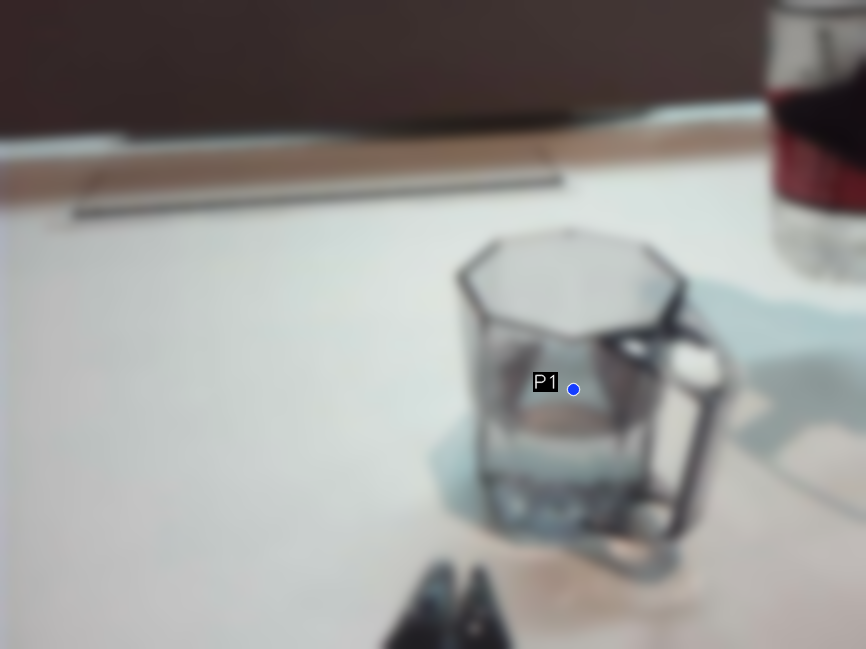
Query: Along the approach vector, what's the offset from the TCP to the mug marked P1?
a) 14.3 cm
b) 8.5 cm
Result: a) 14.3 cm
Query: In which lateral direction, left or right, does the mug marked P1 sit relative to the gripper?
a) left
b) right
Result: b) right
